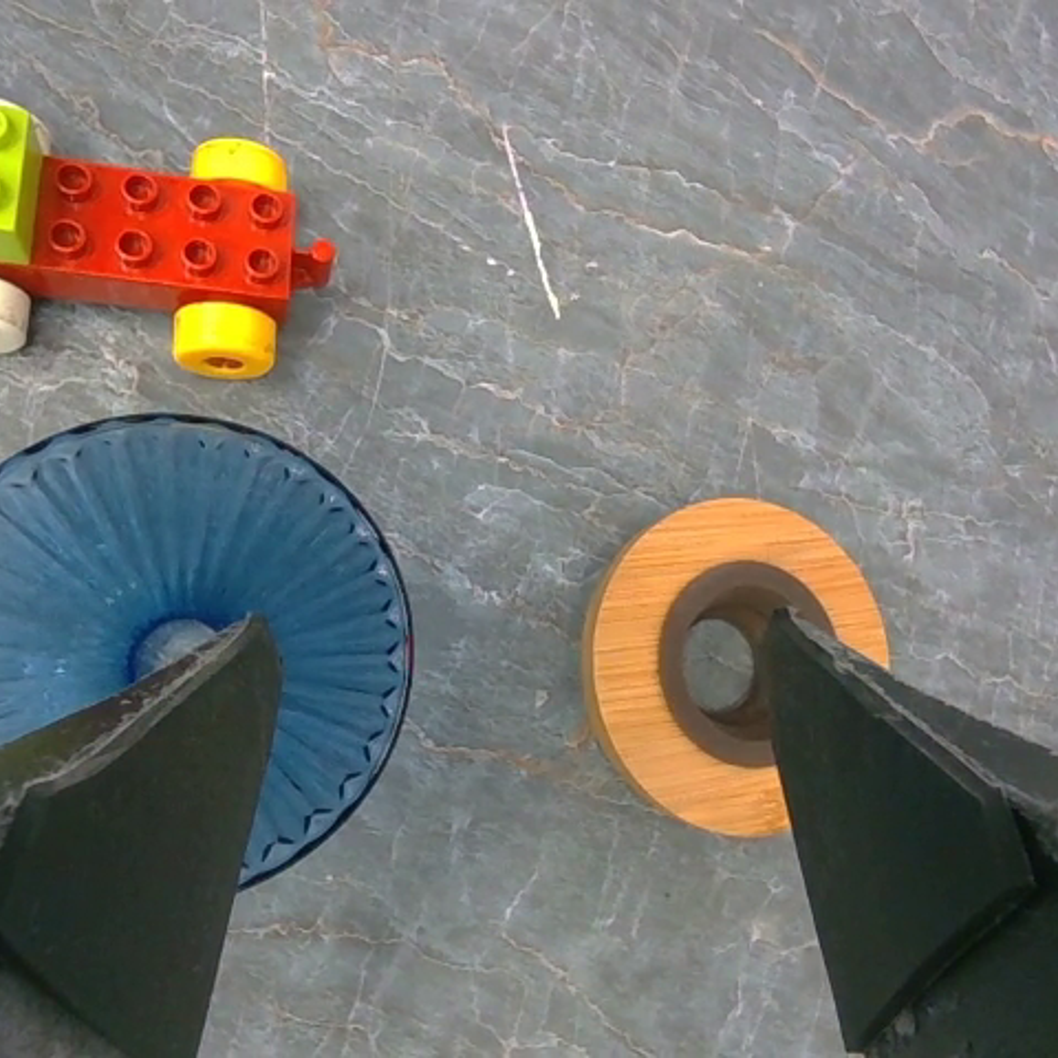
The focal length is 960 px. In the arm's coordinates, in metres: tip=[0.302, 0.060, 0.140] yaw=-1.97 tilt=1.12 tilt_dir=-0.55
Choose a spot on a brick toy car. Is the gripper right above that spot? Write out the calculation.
Brick toy car: pixel (9, 225)
Where the gripper would land: (379, 681)
Gap right in the picture: about -0.098 m
Gap up in the picture: about 0.100 m
Picture right, in the arm's axes = (cos(yaw), sin(yaw)) = (cos(-1.97), sin(-1.97)) = (-0.389, -0.921)
Picture up, in the arm's axes = (-sin(yaw), cos(yaw)) = (0.921, -0.389)
Move = gap right * picture right + gap up * picture up = -0.098 * (-0.389, -0.921) + 0.100 * (0.921, -0.389) = (0.130, 0.051) m
Goal = tip + move = (0.302, 0.060) + (0.130, 0.051) = (0.432, 0.111) m
Length of the move = sqrt(0.130^2 + 0.051^2) = 0.140 m
Lined up (within 0.02 m)? 0.140 >= 0.02, so no
